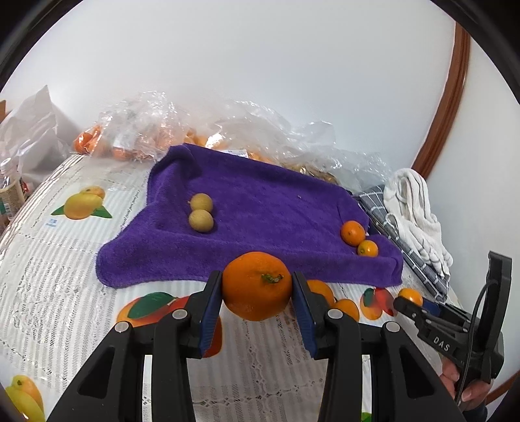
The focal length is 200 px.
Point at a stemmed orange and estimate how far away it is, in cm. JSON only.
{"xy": [257, 286], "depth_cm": 9.5}
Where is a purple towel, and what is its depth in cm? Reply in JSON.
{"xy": [266, 208], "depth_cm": 28.6}
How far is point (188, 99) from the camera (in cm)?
33.9
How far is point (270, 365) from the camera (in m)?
0.13
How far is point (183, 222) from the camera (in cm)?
19.1
